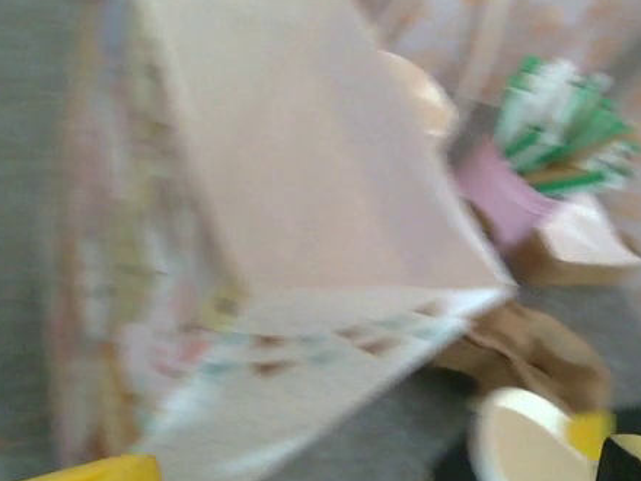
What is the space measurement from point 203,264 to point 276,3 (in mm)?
143

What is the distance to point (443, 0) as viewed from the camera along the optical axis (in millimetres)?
779

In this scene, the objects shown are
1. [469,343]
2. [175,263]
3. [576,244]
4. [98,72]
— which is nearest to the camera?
[175,263]

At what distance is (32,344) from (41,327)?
0.045 feet

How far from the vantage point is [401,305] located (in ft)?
0.645

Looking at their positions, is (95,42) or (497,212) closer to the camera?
(95,42)

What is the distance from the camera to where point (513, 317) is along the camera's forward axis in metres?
0.505

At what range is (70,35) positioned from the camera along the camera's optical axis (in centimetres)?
58.3

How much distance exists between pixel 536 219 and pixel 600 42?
0.528 meters

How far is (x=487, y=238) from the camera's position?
0.565 m

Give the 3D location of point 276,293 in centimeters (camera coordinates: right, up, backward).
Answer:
(-1.2, -1.5, -16.0)

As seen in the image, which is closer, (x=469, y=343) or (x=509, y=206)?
(x=469, y=343)

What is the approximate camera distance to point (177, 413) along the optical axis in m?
0.210

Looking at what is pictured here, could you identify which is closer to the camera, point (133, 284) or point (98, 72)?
point (133, 284)

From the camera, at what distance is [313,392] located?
247 mm

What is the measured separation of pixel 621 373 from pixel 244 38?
0.655 metres

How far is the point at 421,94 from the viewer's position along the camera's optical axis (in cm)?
42.6

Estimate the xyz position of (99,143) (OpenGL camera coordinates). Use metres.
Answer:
(-0.100, 0.044, -0.271)

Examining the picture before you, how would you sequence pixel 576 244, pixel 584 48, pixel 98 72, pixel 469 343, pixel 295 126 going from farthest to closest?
pixel 584 48, pixel 576 244, pixel 469 343, pixel 98 72, pixel 295 126

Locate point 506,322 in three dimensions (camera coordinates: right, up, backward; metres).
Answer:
(0.165, -0.073, -0.496)

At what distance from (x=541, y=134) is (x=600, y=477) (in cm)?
50.7

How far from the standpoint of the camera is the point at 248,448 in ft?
0.955

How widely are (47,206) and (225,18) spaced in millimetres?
290
